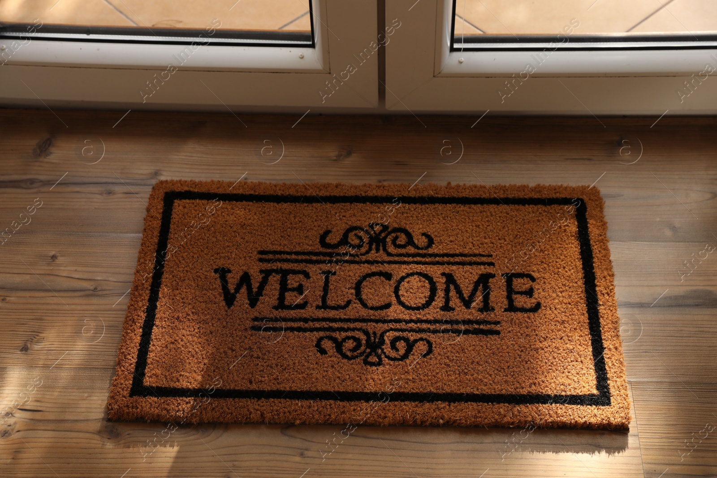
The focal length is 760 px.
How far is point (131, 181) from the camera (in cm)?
127.8
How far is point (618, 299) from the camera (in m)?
1.178
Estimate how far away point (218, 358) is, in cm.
112.9
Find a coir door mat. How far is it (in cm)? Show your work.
Position in the image: (373, 306)
Edges: (130, 306), (614, 309)
Size in the image = √((614 - 130)² + (309 - 306)²) = 484 px
Real size ≈ 74.0 cm
Depth = focal length × real size / size in the image = 760 × 74.0 / 484 = 116.2 cm
